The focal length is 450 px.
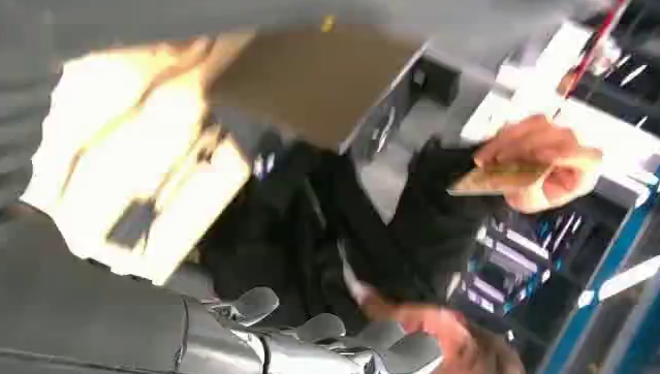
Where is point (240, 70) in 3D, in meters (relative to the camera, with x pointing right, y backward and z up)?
(-0.110, -0.554, 0.142)

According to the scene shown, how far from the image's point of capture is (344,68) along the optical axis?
0.476 metres

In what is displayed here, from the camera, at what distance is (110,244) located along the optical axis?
560 mm

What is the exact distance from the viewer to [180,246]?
70.8 cm

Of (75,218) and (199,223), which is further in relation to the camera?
(199,223)

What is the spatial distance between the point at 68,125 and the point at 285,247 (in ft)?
1.586

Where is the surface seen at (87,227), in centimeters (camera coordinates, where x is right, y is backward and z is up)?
(-29.3, -53.5, -4.9)

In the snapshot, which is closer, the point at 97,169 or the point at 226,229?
the point at 97,169

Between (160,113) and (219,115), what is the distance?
0.283 feet

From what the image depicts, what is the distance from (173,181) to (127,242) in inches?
3.97

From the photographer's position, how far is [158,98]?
533mm

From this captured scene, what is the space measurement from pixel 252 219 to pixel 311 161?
162 millimetres

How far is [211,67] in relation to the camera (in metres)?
0.576

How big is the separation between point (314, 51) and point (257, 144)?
0.248 meters

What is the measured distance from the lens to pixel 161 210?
62.7cm

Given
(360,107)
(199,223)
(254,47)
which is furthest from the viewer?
(199,223)

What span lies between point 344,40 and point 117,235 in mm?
366

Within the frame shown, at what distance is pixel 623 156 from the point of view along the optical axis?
517.8cm

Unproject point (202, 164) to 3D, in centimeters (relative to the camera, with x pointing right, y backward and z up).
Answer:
(-18.5, -65.4, 3.2)

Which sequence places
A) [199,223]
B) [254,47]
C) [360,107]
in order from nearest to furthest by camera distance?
[360,107] → [254,47] → [199,223]

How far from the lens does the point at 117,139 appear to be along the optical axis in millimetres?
512

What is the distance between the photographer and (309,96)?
0.473 m

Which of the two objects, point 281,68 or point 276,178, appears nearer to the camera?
point 281,68
